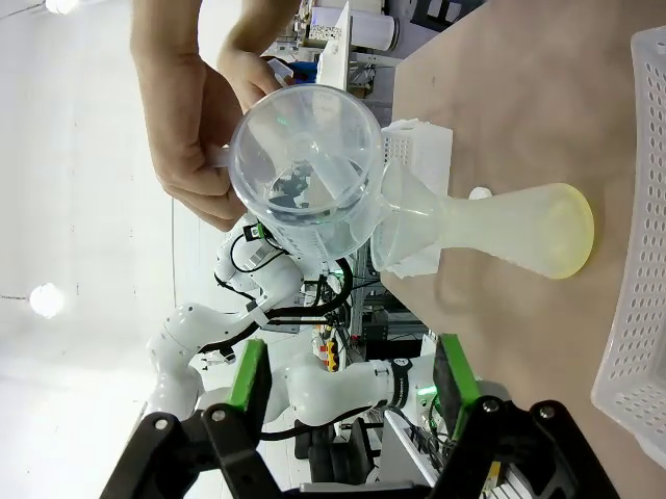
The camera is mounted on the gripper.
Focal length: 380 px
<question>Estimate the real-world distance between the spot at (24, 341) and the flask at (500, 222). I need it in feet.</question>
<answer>They're about 16.0ft apart.</answer>
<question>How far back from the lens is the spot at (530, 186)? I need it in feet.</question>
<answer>Around 1.4ft.</answer>
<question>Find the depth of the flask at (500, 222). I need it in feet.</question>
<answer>Roughly 1.1ft.</answer>
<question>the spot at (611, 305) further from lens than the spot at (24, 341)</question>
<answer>nope</answer>
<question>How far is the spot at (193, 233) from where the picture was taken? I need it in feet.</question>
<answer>The depth is 12.0ft.</answer>
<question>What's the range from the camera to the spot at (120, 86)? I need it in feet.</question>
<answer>Close to 10.1ft.</answer>
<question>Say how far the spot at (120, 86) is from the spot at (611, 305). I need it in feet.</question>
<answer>Straight line: 13.3ft.</answer>
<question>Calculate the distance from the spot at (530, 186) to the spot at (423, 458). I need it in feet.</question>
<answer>Close to 2.6ft.</answer>
